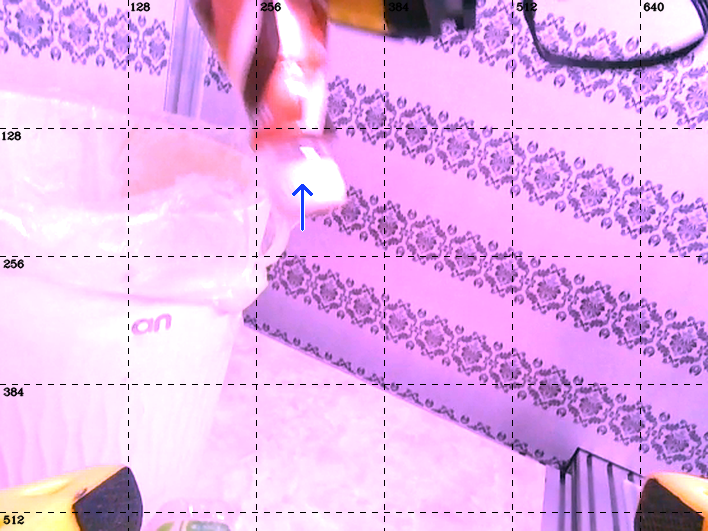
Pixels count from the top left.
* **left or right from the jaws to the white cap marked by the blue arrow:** Left.
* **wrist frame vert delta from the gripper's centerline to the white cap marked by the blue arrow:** Up 3 centimeters.
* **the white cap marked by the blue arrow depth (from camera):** 20 centimeters.
